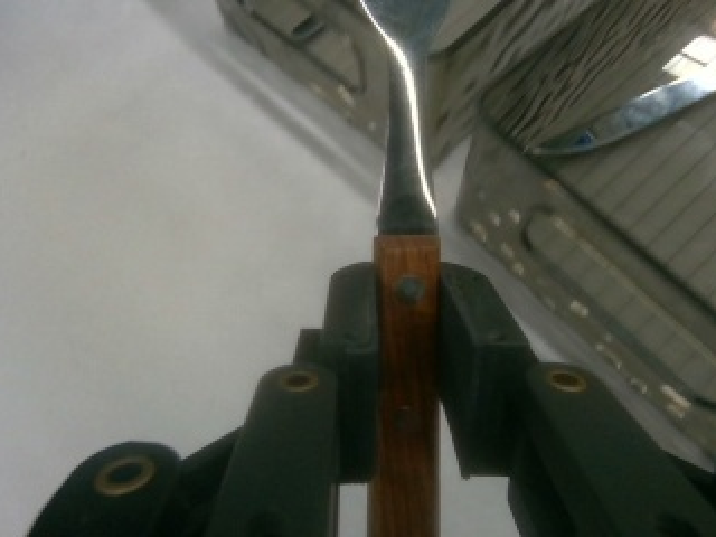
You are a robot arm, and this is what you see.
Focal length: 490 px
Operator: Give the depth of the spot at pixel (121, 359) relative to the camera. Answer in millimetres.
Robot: It's about 211 mm away.
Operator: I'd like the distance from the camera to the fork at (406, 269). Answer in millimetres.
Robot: Roughly 87 mm.
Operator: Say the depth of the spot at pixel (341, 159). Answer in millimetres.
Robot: I'd estimate 236 mm.
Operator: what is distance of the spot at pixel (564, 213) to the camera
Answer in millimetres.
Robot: Looks like 145 mm.
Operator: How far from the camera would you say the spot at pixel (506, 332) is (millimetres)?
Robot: Close to 73 mm.
